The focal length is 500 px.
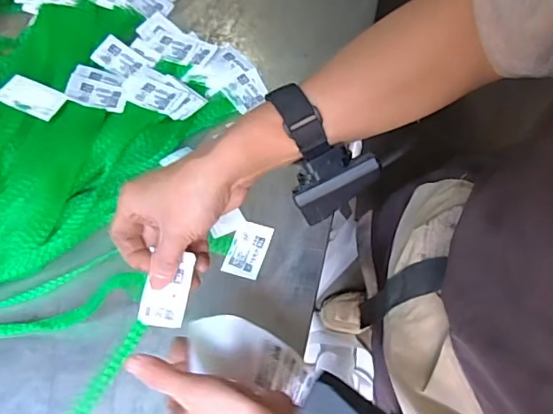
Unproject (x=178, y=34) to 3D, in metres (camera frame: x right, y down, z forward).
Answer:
(-0.114, -0.209, 0.651)

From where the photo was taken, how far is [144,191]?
1.254ft

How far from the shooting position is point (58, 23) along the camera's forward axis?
664mm

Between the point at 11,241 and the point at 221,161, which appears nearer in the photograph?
the point at 221,161

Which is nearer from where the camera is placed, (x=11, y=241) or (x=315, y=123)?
(x=315, y=123)

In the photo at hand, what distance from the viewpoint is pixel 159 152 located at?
23.05 inches

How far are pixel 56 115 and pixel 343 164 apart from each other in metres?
0.357

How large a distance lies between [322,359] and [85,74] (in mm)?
870

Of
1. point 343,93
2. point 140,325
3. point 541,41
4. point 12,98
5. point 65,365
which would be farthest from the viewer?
point 12,98

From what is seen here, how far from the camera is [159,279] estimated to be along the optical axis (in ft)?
1.322

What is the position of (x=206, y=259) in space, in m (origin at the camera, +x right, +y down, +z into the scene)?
(-0.054, 0.044, 0.423)

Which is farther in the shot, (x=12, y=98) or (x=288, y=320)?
(x=12, y=98)

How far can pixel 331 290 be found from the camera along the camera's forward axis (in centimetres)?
139.1

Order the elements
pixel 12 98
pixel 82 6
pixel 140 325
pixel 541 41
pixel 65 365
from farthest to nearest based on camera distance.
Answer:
pixel 82 6 → pixel 12 98 → pixel 65 365 → pixel 140 325 → pixel 541 41

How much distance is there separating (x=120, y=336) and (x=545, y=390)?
40.6 cm

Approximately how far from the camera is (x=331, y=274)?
4.599 ft

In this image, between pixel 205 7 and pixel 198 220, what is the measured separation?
40.8 cm

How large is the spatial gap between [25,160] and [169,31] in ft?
0.760

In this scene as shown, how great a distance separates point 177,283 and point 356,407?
0.175m

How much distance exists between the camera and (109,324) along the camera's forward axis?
52.5 centimetres

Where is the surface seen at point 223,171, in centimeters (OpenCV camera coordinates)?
(-3.4, -2.4, 36.5)

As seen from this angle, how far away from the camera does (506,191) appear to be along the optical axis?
284 mm

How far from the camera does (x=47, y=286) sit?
543 mm
